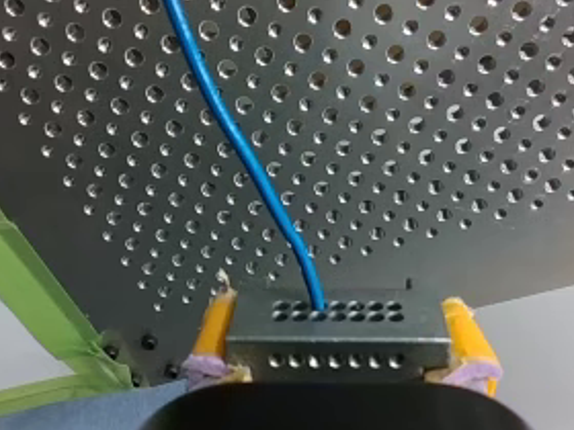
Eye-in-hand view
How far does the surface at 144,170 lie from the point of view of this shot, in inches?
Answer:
13.3 inches
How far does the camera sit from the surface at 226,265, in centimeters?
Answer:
37.2 centimeters
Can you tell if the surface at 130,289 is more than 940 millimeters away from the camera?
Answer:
no
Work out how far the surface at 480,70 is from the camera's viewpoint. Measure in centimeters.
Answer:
29.3 centimeters
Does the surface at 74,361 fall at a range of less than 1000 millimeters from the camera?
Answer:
yes
